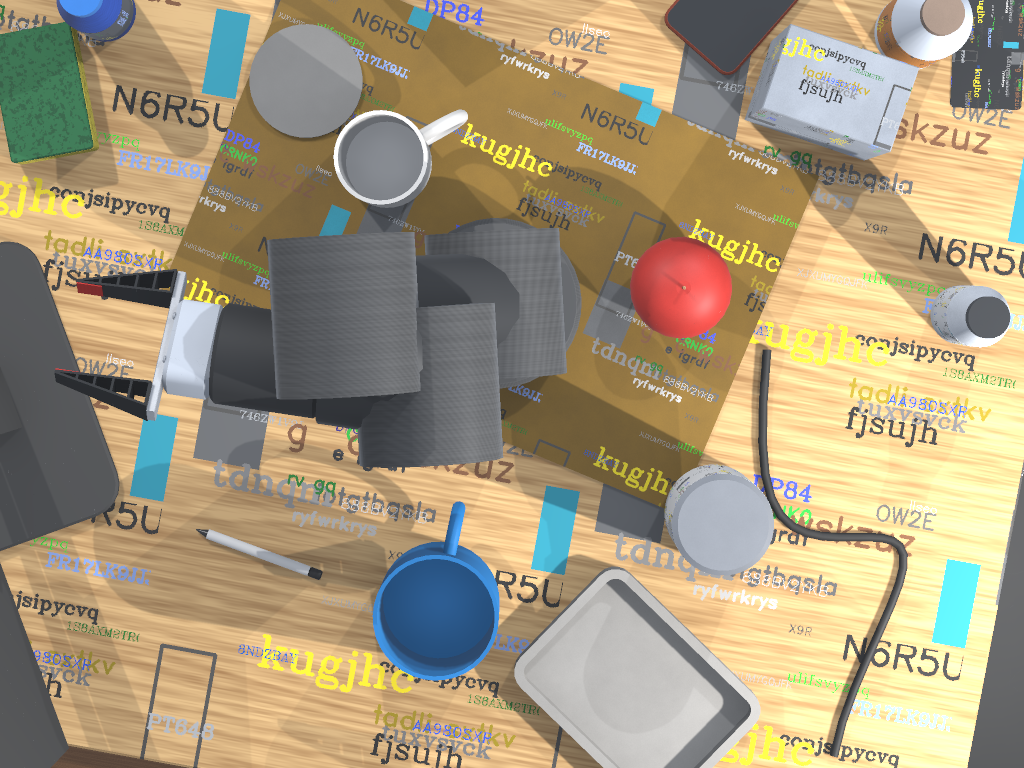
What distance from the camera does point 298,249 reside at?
6.153ft

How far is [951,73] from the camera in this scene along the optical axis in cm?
219.1

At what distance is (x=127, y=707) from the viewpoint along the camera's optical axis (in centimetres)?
221.0

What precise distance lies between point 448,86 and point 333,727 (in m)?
0.49

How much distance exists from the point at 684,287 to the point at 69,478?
489 mm

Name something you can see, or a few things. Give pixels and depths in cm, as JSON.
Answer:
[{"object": "coaster", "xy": [306, 81], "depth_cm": 218.6}, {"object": "sponge", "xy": [45, 94], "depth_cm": 215.7}]

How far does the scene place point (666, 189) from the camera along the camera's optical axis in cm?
219.3

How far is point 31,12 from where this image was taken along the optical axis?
2190 mm

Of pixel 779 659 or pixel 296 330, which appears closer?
pixel 296 330

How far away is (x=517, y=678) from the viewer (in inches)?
86.14

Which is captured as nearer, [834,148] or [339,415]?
[339,415]

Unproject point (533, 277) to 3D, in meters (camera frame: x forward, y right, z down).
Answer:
(2.055, 0.015, -0.076)

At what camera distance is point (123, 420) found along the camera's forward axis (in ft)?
7.22

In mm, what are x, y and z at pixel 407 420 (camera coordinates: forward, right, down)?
(1915, -69, 24)

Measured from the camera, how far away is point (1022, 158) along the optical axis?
2194 mm

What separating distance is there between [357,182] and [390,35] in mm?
114

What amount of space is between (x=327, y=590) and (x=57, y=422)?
0.24 metres
